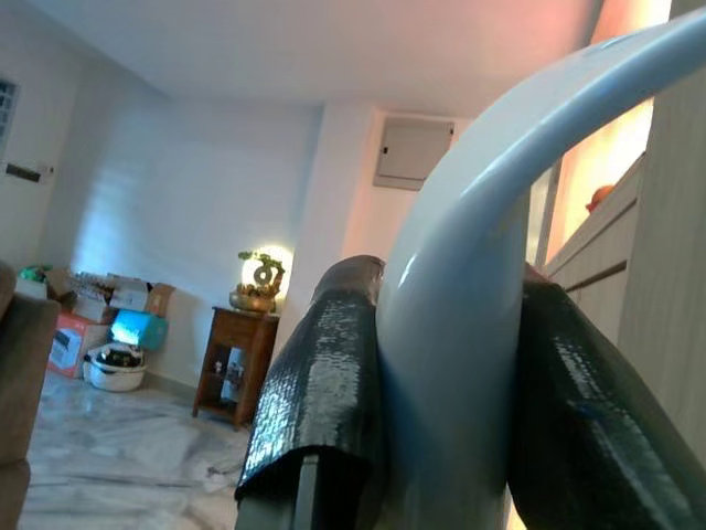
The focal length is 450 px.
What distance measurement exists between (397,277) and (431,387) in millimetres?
16

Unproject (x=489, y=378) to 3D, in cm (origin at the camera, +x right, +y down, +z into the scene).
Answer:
(1.9, 1.7, 6.2)

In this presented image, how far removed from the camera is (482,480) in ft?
0.21

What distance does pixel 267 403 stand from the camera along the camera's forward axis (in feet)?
0.19

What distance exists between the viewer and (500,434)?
0.07m

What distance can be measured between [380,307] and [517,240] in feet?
0.07

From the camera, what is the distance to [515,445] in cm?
6.5

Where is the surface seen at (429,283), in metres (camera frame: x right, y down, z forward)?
(0.010, 0.003, 0.058)

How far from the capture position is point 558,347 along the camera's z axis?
0.06m

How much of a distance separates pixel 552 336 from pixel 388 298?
0.080 feet

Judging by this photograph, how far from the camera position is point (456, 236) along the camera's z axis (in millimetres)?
57

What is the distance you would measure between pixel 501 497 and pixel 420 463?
0.02 meters

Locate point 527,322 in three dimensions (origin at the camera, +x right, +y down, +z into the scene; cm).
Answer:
(2.7, 1.0, 6.8)

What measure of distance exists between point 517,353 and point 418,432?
18mm

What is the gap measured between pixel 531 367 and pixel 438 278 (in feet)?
0.07

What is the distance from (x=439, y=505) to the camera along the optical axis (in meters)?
0.07

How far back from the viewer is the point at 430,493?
0.213 feet

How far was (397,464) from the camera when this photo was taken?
0.07 meters
